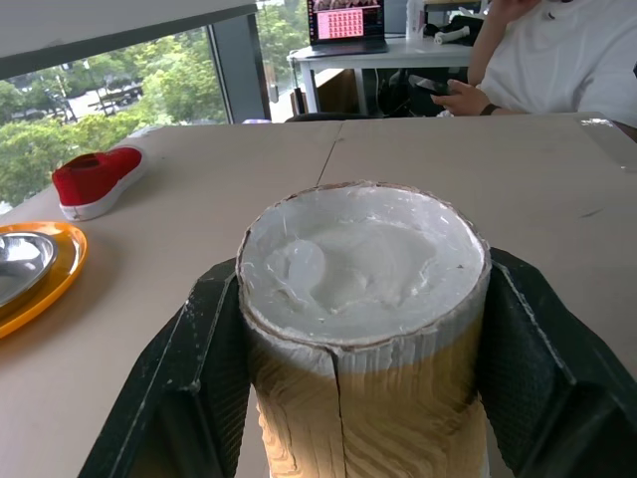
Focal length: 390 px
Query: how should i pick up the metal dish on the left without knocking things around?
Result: grip it gently by the rim and lift it straight up off the orange plate.
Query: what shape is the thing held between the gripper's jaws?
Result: a cylinder with a round top
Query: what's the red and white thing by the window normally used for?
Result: wearing on a foot
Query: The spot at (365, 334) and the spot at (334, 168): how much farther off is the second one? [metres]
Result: 0.437 meters
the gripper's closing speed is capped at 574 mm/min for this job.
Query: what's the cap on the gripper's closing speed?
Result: 574 mm/min
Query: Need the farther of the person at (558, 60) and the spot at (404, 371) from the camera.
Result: the person at (558, 60)
